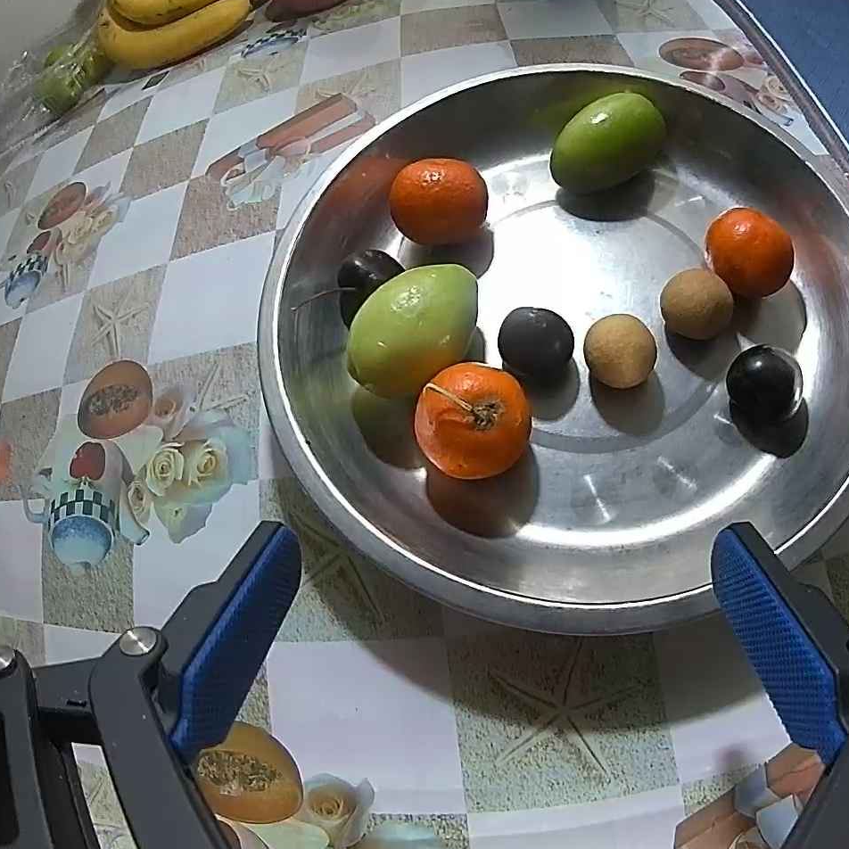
Operator: When sorting by increasing size, is it an error if the orange near 438,197 comes later than the steel bowl near 596,535?
Robot: yes
Operator: Should the robot plan a narrower path for the green fruit near 611,141 than for the steel bowl near 596,535?
Robot: yes
Operator: If the camera were centred on the orange near 438,197 and should pan to centre the green fruit near 611,141, which pan direction would be an error, right or left?
Robot: left
Operator: Which side of the orange near 438,197, right or left as the camera sees it, would you poke so that it slides closer to the green fruit near 611,141?
Robot: left
